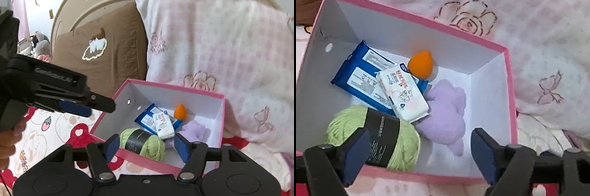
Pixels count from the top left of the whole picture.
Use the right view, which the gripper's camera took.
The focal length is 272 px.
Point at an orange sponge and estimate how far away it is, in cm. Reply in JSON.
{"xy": [420, 63], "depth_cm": 41.2}
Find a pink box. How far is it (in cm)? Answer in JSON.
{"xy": [415, 20], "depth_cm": 36.3}
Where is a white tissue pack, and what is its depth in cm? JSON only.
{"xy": [403, 95], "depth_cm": 36.7}
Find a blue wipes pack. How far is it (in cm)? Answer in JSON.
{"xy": [356, 71], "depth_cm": 38.4}
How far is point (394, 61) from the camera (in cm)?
43.8
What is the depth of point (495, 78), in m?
0.421
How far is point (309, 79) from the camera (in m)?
0.363
